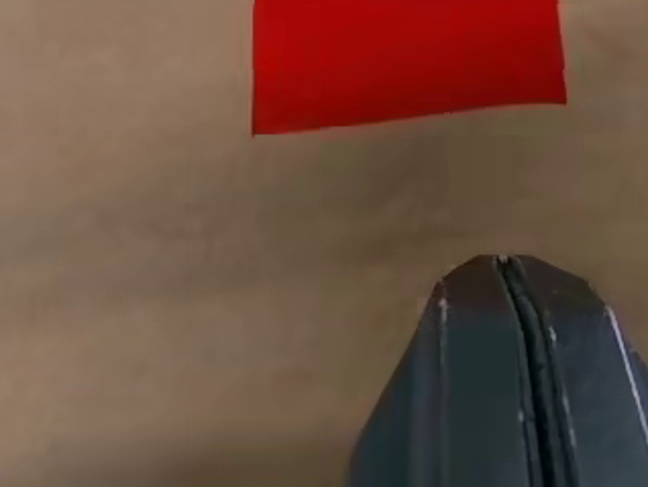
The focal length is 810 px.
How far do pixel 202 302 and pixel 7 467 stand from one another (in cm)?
3.0

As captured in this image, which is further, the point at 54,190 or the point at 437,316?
the point at 54,190

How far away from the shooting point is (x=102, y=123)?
4.64 inches

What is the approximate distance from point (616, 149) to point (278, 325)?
5.0 cm

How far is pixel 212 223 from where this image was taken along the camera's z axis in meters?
0.111

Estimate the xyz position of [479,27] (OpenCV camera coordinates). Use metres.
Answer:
(0.022, -0.030, 0.111)

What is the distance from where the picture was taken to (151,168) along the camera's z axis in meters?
0.115

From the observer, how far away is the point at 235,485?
9.6 cm

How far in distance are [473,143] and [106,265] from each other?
2.02 inches

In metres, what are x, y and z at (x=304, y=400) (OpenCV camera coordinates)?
(-0.002, 0.019, 0.098)

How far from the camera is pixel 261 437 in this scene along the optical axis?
0.321 ft

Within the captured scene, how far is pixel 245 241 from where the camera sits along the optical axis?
109mm

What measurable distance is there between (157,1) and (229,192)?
32 mm

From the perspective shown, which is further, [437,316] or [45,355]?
[45,355]

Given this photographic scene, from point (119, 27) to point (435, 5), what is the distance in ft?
0.150

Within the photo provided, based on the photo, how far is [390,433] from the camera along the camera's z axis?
0.066 meters

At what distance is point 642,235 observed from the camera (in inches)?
3.98

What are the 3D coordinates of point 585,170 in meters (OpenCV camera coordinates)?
(0.035, -0.010, 0.104)

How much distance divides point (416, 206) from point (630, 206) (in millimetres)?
28

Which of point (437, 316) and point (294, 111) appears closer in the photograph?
point (437, 316)

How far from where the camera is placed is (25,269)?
0.114 metres
